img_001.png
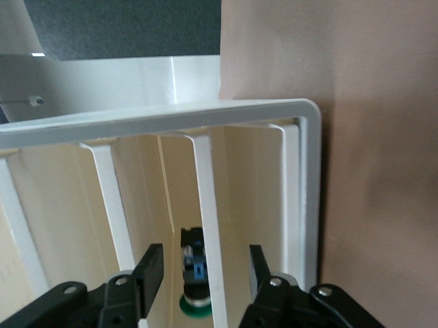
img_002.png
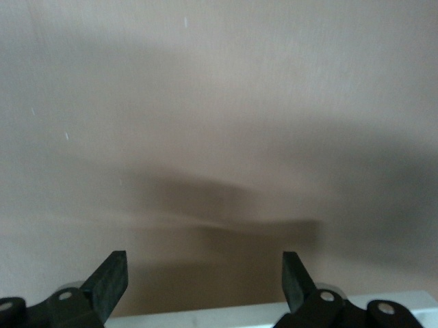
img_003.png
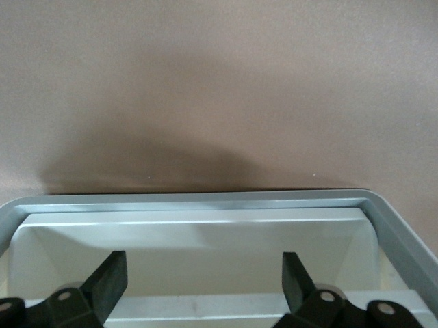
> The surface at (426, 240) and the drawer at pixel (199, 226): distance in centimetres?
20.7
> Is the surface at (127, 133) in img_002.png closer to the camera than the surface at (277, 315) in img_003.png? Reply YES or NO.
NO
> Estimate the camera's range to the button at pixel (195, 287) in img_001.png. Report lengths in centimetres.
23.4
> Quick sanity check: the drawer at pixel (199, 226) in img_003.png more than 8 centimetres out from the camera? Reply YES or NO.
YES
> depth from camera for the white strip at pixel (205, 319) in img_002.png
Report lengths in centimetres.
13.6
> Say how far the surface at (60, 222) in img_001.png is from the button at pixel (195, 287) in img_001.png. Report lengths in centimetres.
12.7
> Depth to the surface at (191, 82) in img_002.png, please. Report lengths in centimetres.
16.6
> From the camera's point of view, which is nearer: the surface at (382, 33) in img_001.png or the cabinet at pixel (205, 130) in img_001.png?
surface at (382, 33) in img_001.png
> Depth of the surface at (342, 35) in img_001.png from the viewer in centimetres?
16.8
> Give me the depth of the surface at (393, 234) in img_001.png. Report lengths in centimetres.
14.0
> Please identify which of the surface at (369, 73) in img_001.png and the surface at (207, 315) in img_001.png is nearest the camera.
surface at (369, 73) in img_001.png
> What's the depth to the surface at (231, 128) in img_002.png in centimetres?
17.8
